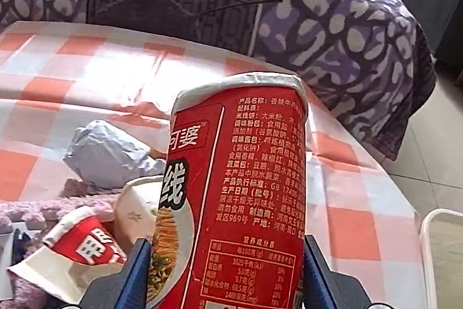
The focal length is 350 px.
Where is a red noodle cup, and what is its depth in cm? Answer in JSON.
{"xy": [224, 281], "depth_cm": 9.2}
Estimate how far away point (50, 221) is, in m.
0.246
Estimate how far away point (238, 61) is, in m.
0.469
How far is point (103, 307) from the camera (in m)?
0.081
